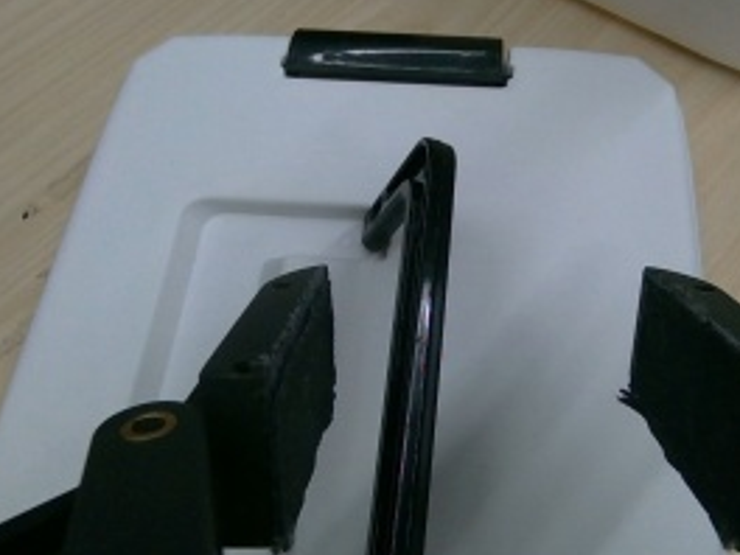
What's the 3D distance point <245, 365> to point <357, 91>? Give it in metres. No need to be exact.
0.13 m.
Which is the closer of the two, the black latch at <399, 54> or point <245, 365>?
Point <245, 365>.
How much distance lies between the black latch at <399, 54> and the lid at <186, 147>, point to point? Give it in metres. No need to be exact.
0.07 m.
